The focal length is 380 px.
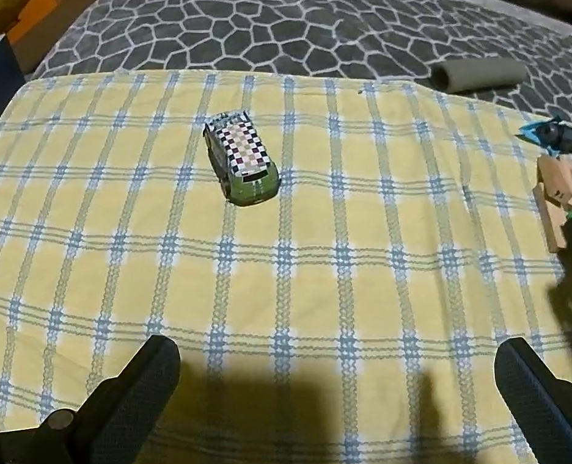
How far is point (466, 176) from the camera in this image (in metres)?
0.21

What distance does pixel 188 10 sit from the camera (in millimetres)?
313

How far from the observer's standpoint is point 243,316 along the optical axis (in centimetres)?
16.8

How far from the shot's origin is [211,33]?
29.1cm

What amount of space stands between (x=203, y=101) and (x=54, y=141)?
11.0cm

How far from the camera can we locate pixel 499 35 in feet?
1.11

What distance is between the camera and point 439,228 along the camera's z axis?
0.636ft

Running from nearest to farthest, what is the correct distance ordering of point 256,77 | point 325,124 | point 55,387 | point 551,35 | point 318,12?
1. point 55,387
2. point 325,124
3. point 256,77
4. point 318,12
5. point 551,35

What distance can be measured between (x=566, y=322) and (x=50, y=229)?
302 millimetres

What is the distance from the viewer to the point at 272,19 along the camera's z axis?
1.004ft

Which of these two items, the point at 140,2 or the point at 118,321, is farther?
the point at 140,2

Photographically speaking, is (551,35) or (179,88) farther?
(551,35)

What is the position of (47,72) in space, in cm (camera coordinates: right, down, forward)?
(-21.7, -13.8, 26.5)

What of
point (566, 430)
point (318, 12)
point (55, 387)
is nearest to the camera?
point (566, 430)

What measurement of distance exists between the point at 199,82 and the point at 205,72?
0.44 inches

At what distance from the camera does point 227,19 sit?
305 mm

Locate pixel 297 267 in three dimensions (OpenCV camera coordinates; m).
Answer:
(0.006, 0.017, 0.182)

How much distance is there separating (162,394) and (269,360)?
0.07 metres

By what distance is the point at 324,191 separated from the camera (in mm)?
206

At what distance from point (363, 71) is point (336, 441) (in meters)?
0.25

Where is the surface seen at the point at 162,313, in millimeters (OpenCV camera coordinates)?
(-58, 37, 167)

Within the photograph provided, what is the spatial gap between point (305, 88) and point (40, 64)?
10.05 inches

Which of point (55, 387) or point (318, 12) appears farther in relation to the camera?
point (318, 12)
